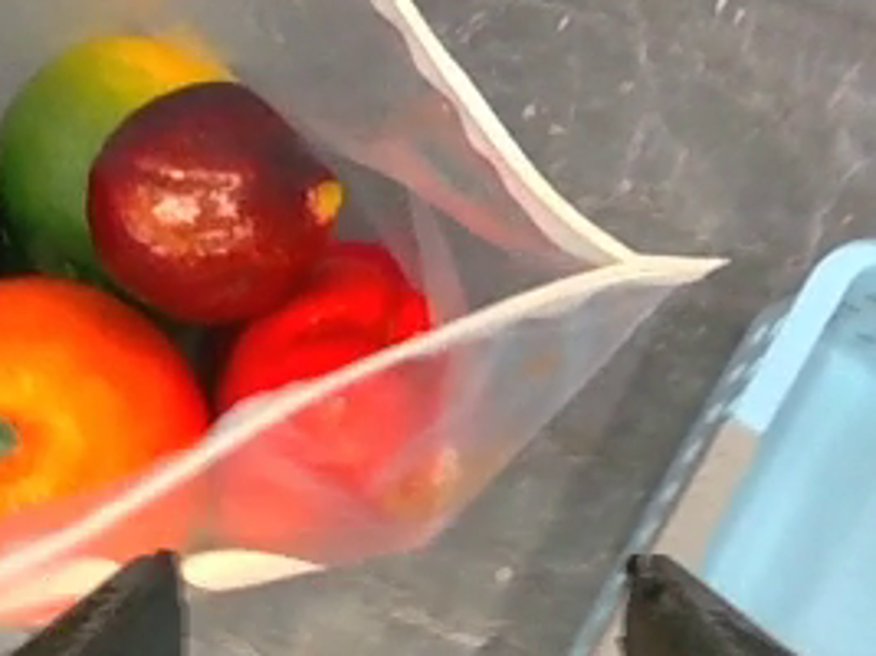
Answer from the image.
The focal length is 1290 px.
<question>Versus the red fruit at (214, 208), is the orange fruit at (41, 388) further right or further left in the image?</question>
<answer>Left.</answer>
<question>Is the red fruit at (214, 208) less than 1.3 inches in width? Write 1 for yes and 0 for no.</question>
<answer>0</answer>
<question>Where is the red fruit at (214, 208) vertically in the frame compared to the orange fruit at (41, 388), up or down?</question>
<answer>Up.</answer>
